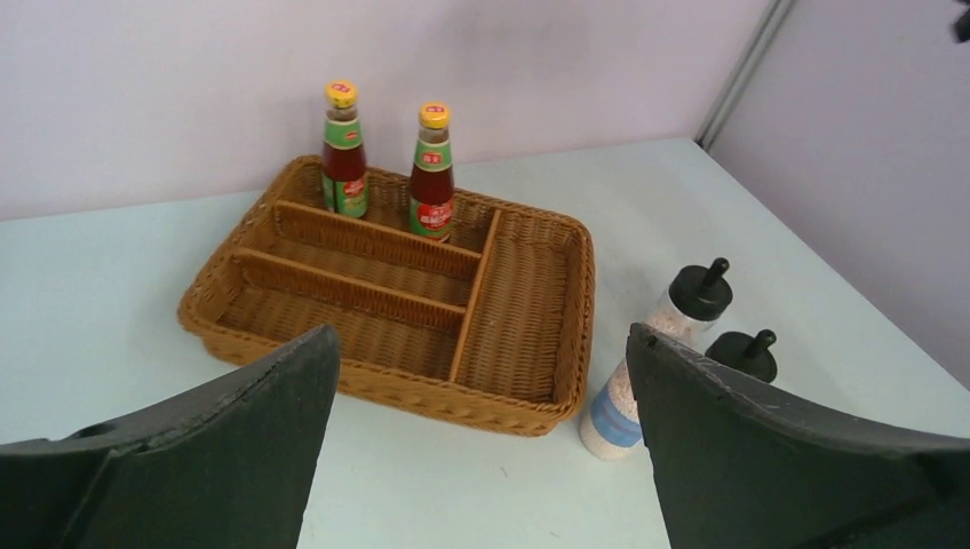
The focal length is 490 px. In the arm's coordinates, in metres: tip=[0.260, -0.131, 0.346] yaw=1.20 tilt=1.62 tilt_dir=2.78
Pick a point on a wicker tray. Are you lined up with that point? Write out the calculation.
Wicker tray: pixel (459, 315)
Spot straight below the gripper: below the picture
Gap right in the picture ≈ 0.020 m
Gap up in the picture ≈ 0.232 m
Picture right, in the arm's axes = (cos(yaw), sin(yaw)) = (cos(1.20), sin(1.20)) = (0.362, 0.932)
Picture up, in the arm's axes = (-sin(yaw), cos(yaw)) = (-0.932, 0.362)
Move = gap right * picture right + gap up * picture up = 0.020 * (0.362, 0.932) + 0.232 * (-0.932, 0.362) = (-0.209, 0.103) m
Goal = tip + move = (0.260, -0.131) + (-0.209, 0.103) = (0.051, -0.028) m
Distance to move = sqrt((-0.209)^2 + 0.103^2) = 0.233 m
Lined up (within 0.02 m)? 0.233 >= 0.02, so no
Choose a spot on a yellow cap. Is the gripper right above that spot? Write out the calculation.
Yellow cap: pixel (432, 114)
Spot straight below the gripper: below the picture
Gap right in the picture ≈ -0.030 m
Gap up in the picture ≈ 0.372 m
Picture right, in the arm's axes = (cos(yaw), sin(yaw)) = (cos(1.20), sin(1.20)) = (0.362, 0.932)
Picture up, in the arm's axes = (-sin(yaw), cos(yaw)) = (-0.932, 0.362)
Move = gap right * picture right + gap up * picture up = -0.030 * (0.362, 0.932) + 0.372 * (-0.932, 0.362) = (-0.358, 0.107) m
Goal = tip + move = (0.260, -0.131) + (-0.358, 0.107) = (-0.098, -0.024) m
Distance to move = sqrt((-0.358)^2 + 0.107^2) = 0.374 m
Lined up (within 0.02 m)? 0.374 >= 0.02, so no
